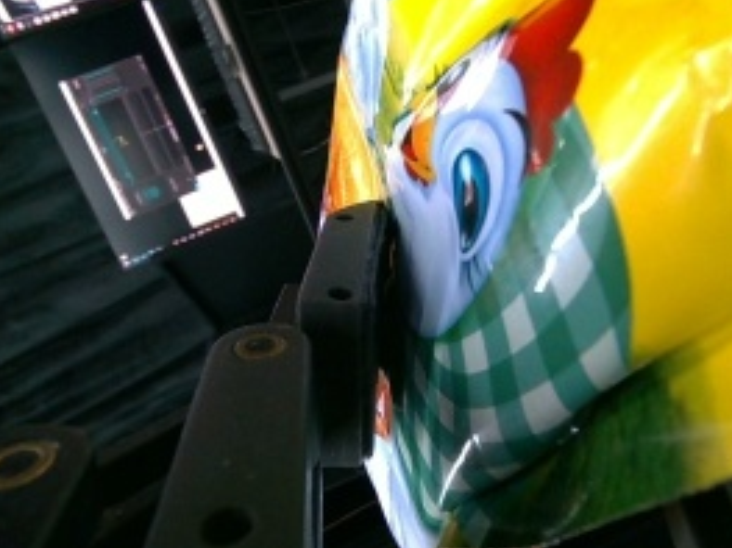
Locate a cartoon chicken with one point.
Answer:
(549,268)

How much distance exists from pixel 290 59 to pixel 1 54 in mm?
1048

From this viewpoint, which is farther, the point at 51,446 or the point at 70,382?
the point at 70,382

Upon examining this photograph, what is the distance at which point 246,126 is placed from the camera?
75.86 inches

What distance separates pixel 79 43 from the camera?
73.16 inches

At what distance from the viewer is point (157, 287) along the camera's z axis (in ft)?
8.196

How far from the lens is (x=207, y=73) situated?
2.051 m

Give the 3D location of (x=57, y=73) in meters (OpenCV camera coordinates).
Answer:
(-0.910, -0.597, 1.867)

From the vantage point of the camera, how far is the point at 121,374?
8.355 feet

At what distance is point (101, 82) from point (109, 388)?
1.257 m

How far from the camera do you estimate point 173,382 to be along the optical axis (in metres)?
2.574

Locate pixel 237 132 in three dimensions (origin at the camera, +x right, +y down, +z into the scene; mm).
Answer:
(-420, -475, 2051)

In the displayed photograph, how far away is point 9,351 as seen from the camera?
2477 millimetres

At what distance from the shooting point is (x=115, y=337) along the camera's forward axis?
2518mm

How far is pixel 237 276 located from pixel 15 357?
0.998 meters

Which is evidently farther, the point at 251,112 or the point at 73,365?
the point at 73,365

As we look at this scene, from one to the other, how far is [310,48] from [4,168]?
3.999ft

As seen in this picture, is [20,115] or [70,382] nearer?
[20,115]
